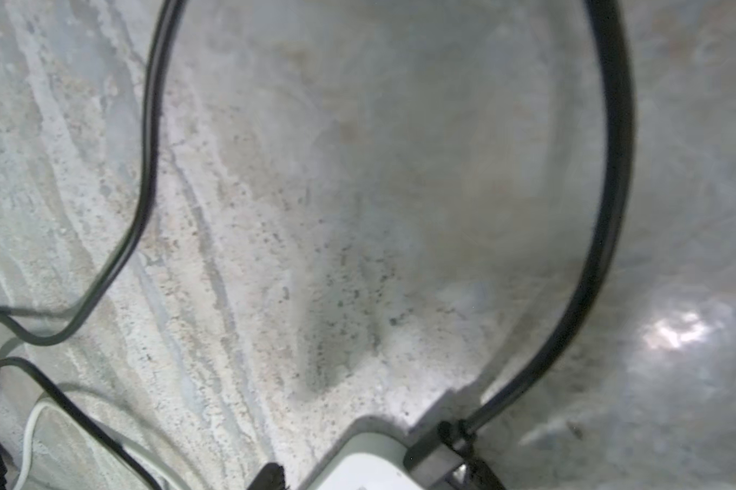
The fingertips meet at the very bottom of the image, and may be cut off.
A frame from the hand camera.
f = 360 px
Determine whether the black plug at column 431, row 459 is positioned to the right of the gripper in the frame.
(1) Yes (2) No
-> (1)
